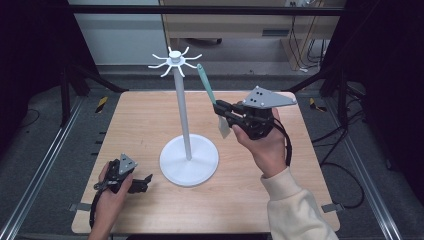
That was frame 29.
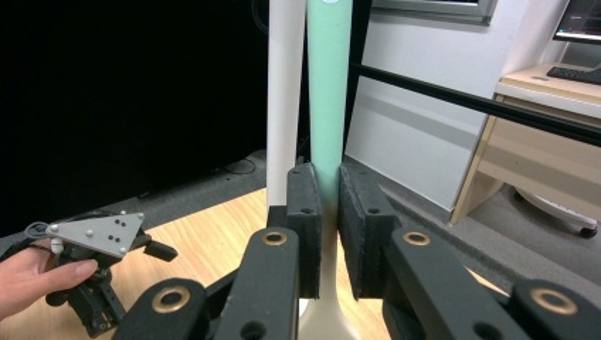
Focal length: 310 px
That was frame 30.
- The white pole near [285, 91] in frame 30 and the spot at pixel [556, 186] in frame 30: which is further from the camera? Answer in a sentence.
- Between the white pole near [285, 91] in frame 30 and the spot at pixel [556, 186] in frame 30, the greater distance from the camera belongs to the spot at pixel [556, 186] in frame 30.
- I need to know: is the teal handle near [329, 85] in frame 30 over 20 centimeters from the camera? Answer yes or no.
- no
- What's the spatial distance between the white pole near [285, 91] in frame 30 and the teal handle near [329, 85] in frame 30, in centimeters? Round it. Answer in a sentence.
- The distance of the white pole near [285, 91] in frame 30 from the teal handle near [329, 85] in frame 30 is about 9 centimeters.
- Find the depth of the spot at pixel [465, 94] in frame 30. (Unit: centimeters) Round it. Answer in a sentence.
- The depth at the spot at pixel [465, 94] in frame 30 is 106 centimeters.
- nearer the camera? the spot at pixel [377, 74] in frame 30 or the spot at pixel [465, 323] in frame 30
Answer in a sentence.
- Between the spot at pixel [377, 74] in frame 30 and the spot at pixel [465, 323] in frame 30, the one closer to the camera is the spot at pixel [465, 323] in frame 30.
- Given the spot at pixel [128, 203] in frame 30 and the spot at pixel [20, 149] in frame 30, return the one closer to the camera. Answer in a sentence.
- Out of the spot at pixel [128, 203] in frame 30 and the spot at pixel [20, 149] in frame 30, closest to the camera is the spot at pixel [20, 149] in frame 30.
